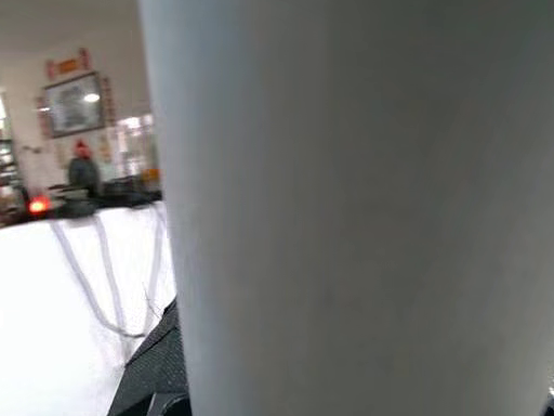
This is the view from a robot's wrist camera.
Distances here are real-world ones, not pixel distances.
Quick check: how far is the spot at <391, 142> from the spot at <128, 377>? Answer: 60mm
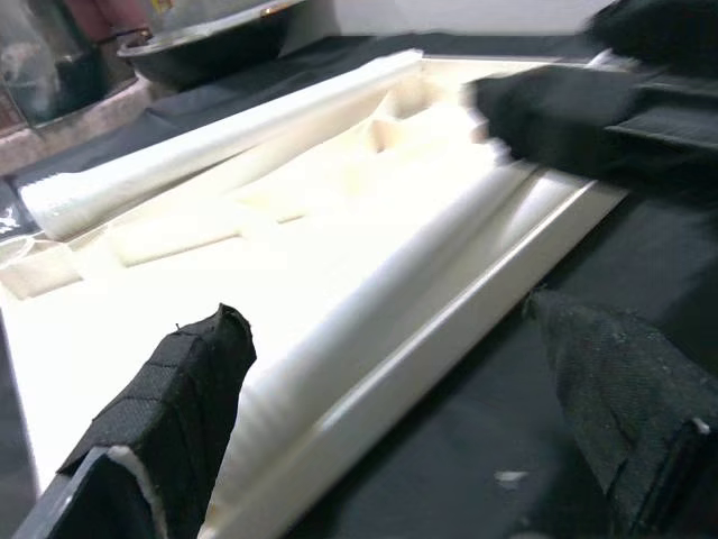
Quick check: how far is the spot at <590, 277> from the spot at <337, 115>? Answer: 295mm
